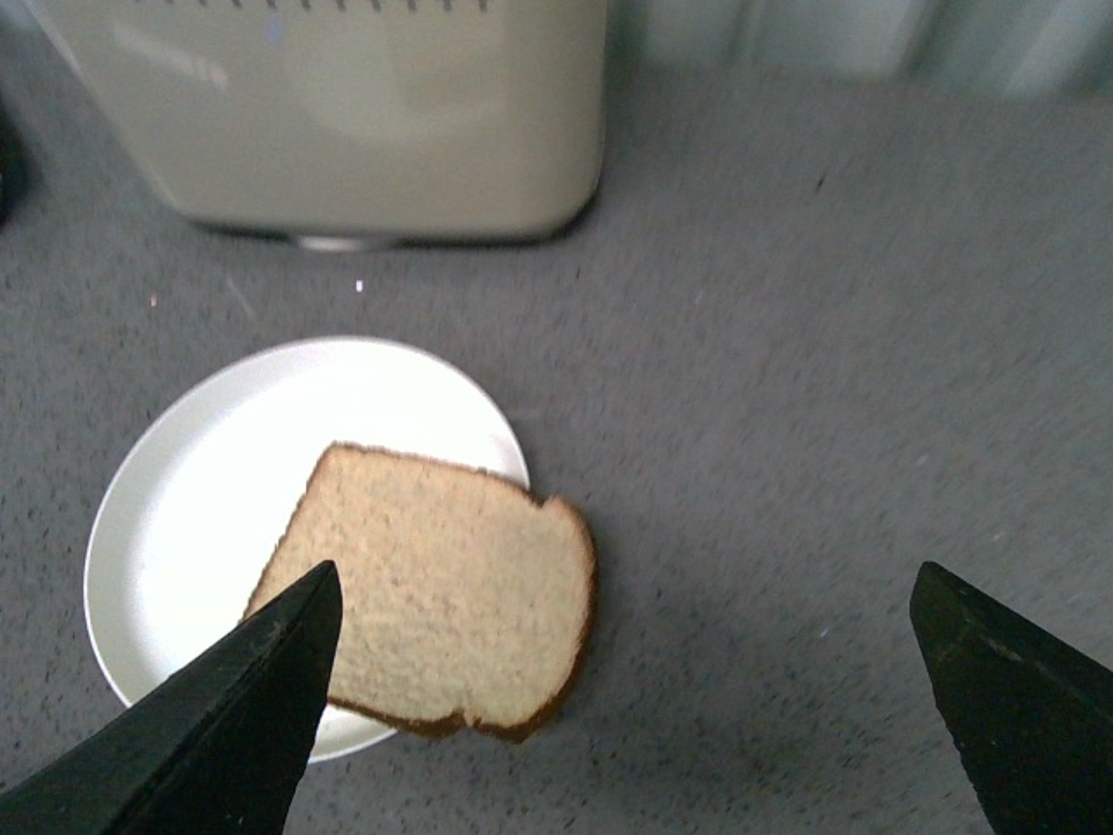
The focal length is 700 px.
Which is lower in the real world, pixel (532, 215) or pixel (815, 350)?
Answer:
Pixel (815, 350)
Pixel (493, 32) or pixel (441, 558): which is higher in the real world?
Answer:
Pixel (493, 32)
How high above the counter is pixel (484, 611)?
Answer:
2.9 cm
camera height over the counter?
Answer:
28.9 cm
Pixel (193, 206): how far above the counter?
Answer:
3.0 cm
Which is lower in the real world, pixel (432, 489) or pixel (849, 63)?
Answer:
Pixel (849, 63)
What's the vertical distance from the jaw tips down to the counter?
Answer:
19.1 cm
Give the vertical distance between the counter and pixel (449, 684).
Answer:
3.1 cm
